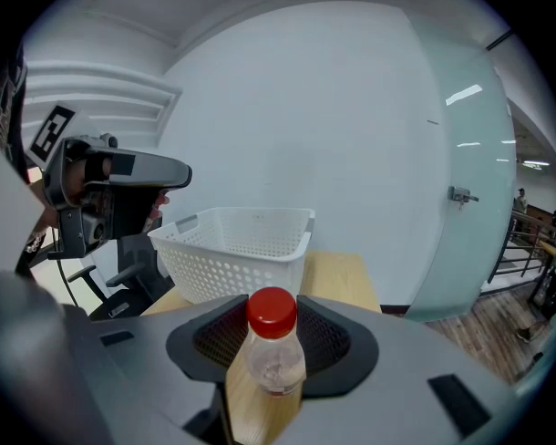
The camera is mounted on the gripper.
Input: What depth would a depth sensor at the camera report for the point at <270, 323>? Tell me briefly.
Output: Looking through the camera, the point at <270, 323> is about 8.1 cm away.
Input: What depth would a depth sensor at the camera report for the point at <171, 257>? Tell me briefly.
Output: Looking through the camera, the point at <171, 257> is about 23.9 cm away.
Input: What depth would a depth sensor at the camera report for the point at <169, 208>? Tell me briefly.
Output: Looking through the camera, the point at <169, 208> is about 129.7 cm away.
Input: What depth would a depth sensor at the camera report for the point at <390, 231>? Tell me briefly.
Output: Looking through the camera, the point at <390, 231> is about 73.3 cm away.
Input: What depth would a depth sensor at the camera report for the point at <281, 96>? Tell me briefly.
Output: Looking through the camera, the point at <281, 96> is about 67.8 cm away.
